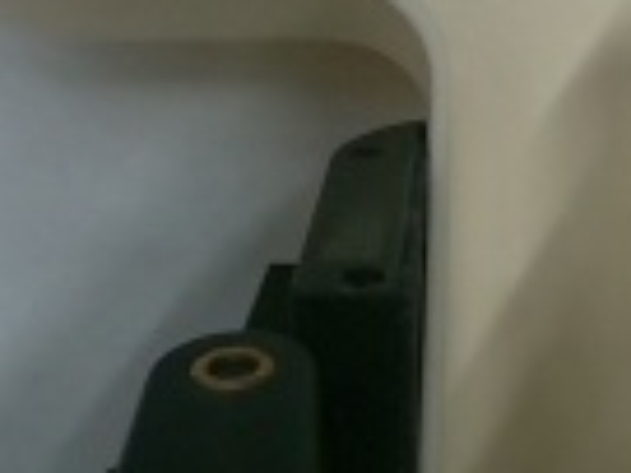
Compute the depth of the point at column 494, row 95 in camera coordinates.
a: 48 centimetres b: 23 centimetres c: 5 centimetres d: 11 centimetres
Answer: d: 11 centimetres
Distance of the point at column 11, row 229 relative to the point at column 429, row 187?
a: 5 centimetres b: 7 centimetres
Answer: b: 7 centimetres
the point at column 169, row 71 further than 25 centimetres from cam
a: No b: Yes
Answer: a: No
Which of these two is further from the camera: the point at column 392, row 243, the point at column 141, row 275?
a: the point at column 141, row 275 b: the point at column 392, row 243
Answer: a: the point at column 141, row 275
The point at column 11, row 229 and the point at column 429, row 187: which one is nearer to the camera?
a: the point at column 429, row 187 b: the point at column 11, row 229
Answer: a: the point at column 429, row 187
Say the depth of the point at column 34, row 350.
a: 14 centimetres b: 24 centimetres
Answer: a: 14 centimetres
How far off is the point at column 392, row 243 from the point at column 141, row 275?
a: 7 centimetres b: 3 centimetres c: 14 centimetres d: 2 centimetres
Answer: a: 7 centimetres
I need the actual distance from the point at column 34, row 350 to the point at column 169, row 71, not the on-screen one.
a: 4 centimetres b: 6 centimetres
Answer: a: 4 centimetres
